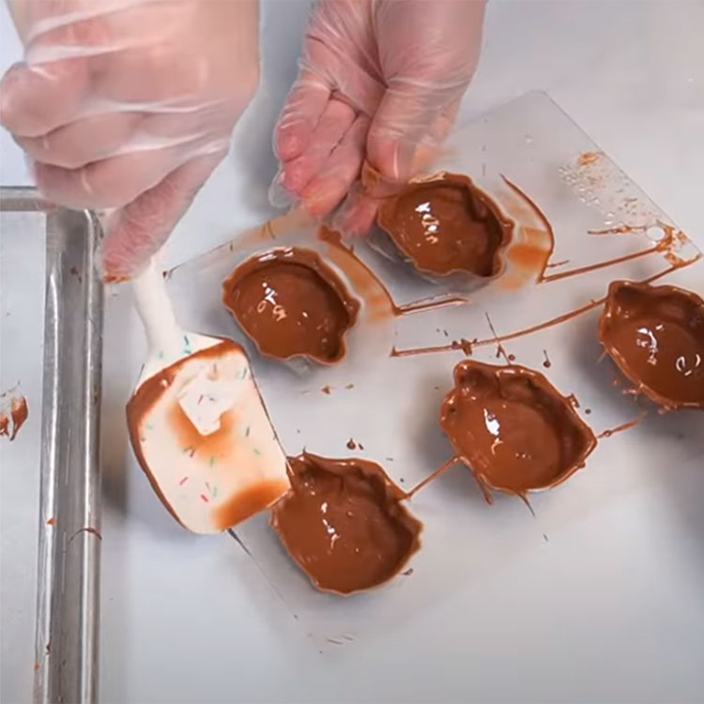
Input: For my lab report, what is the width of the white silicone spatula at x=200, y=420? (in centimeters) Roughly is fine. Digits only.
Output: 6
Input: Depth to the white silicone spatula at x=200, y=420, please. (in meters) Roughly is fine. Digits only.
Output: 0.67
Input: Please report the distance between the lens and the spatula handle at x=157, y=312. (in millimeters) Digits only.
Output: 654
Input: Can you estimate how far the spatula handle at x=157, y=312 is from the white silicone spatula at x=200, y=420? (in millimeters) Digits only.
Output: 52
